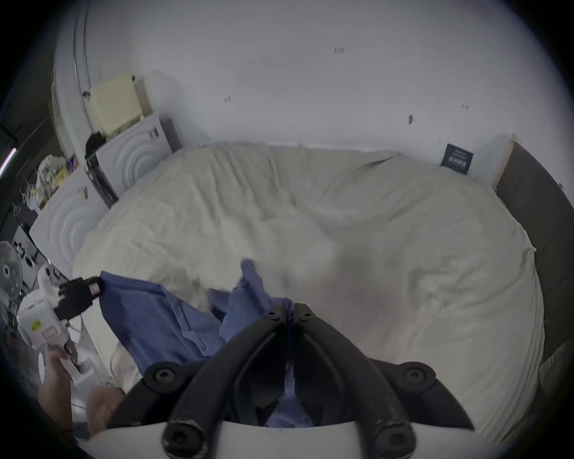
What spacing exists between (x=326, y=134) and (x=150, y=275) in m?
0.938

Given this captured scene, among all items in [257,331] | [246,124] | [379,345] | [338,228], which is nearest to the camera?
[257,331]

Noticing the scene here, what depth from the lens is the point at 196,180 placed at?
643 mm

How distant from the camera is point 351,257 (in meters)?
0.345

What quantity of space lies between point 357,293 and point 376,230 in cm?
16.5

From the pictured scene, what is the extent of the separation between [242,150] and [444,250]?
879 millimetres

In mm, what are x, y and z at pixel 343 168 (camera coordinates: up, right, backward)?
(219, 201, -583)

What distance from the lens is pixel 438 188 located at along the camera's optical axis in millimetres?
471

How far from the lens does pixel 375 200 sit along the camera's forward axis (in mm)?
452

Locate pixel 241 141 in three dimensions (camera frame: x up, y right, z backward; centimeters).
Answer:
(49.4, -25.6, -89.2)

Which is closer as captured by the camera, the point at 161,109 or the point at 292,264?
the point at 292,264

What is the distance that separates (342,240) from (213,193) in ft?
1.440

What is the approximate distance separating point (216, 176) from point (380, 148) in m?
0.729

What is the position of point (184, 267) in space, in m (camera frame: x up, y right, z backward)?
(-0.092, -0.247, -0.374)

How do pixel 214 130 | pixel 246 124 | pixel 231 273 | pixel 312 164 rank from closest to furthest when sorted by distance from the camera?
pixel 231 273
pixel 312 164
pixel 246 124
pixel 214 130

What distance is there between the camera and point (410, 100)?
50.3 centimetres

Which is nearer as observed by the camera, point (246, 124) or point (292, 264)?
point (292, 264)

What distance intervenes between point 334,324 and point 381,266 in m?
0.152

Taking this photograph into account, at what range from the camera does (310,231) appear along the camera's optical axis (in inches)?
15.91

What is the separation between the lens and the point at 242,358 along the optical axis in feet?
0.185

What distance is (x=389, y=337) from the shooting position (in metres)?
0.231

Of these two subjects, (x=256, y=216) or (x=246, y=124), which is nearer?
(x=256, y=216)

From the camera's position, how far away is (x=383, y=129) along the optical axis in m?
0.664
